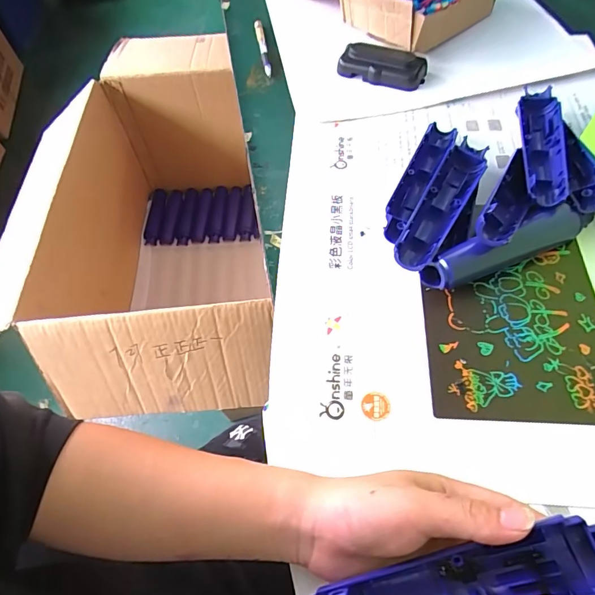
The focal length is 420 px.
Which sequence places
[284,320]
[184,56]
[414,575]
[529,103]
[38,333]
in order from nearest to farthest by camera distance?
1. [414,575]
2. [284,320]
3. [529,103]
4. [38,333]
5. [184,56]

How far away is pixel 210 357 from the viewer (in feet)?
1.877

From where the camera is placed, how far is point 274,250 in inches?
15.94

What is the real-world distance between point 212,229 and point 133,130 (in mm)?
278

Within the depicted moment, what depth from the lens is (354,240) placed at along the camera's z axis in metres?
0.408

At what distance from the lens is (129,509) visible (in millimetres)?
261

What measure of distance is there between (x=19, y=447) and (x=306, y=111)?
1.589ft

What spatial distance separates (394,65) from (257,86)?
0.181 metres

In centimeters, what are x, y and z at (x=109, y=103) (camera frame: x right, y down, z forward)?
(-40.1, -41.4, 89.1)

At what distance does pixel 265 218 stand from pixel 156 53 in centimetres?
86.5

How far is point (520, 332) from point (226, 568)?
308 mm

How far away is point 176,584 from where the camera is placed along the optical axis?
12.58 inches

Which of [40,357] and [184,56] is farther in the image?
[184,56]

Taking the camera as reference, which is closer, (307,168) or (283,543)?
(283,543)

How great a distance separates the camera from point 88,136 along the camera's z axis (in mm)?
930

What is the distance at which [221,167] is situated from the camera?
3.350 feet

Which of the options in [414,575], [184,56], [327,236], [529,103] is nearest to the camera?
[414,575]

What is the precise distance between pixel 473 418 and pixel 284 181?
30.2 cm

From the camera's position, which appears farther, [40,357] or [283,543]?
[40,357]

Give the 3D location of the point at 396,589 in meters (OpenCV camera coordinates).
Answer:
(0.056, 0.164, 0.235)

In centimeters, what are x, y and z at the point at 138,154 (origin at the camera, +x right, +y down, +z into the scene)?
(-37.9, -34.0, 99.5)

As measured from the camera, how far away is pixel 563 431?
30.4cm

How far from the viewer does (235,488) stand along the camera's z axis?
0.260 metres
